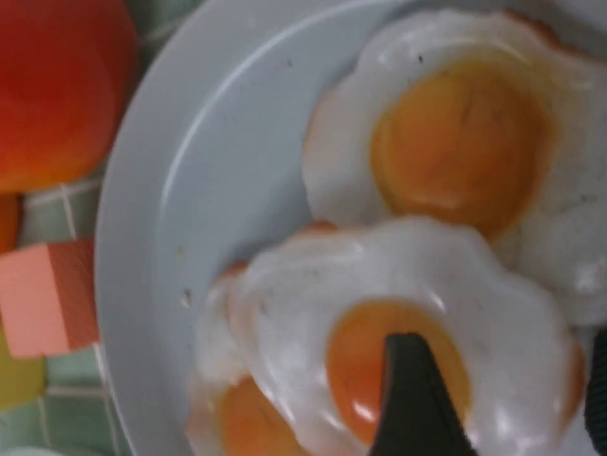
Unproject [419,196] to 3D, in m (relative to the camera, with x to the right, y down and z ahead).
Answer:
(0.027, -0.007, 0.136)

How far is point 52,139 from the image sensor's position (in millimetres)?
163

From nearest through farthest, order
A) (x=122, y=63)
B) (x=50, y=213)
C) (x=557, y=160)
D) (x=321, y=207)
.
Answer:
1. (x=557, y=160)
2. (x=321, y=207)
3. (x=122, y=63)
4. (x=50, y=213)

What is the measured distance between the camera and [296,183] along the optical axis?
160mm

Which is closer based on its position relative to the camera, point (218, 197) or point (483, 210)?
point (483, 210)

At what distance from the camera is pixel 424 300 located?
131 mm

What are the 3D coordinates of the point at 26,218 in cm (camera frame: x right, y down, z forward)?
(-11.8, -0.4, 24.1)

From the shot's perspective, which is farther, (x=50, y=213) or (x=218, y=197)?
(x=50, y=213)

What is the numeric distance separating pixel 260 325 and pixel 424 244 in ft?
0.171

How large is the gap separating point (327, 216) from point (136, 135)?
6.9cm

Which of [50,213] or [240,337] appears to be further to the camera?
[50,213]

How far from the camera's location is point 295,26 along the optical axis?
5.98 inches

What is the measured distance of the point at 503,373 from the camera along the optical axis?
0.402 feet

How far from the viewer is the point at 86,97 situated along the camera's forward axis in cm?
16.5

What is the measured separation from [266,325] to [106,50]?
3.73 inches

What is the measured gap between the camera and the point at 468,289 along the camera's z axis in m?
0.126

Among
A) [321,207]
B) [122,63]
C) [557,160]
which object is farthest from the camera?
[122,63]

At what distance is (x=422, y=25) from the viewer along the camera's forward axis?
135 millimetres

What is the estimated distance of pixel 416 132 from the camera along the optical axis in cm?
13.6

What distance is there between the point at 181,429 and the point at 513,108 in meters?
0.146

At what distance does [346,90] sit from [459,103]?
0.029 m

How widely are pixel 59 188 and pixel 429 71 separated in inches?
6.25

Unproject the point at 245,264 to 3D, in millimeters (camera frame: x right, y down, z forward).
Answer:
(-17, 11, 168)
